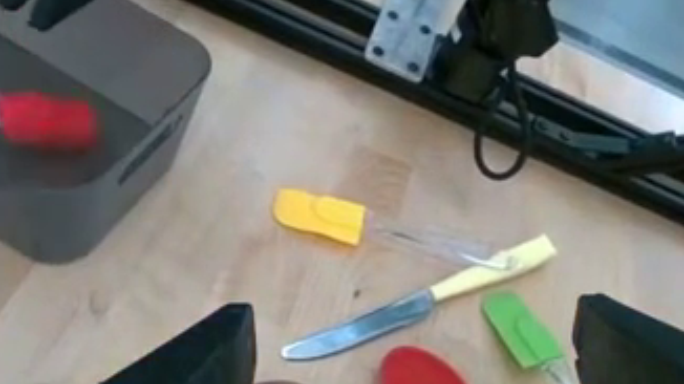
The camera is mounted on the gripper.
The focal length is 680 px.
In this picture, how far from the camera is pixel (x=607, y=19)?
246.4 centimetres

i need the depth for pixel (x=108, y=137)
43.4 centimetres

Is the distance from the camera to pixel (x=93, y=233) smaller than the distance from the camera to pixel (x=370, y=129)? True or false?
true

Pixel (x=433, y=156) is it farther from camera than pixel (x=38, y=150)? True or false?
true

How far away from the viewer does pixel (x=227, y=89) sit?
49.6 centimetres

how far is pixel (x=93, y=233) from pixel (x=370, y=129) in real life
22.6 centimetres

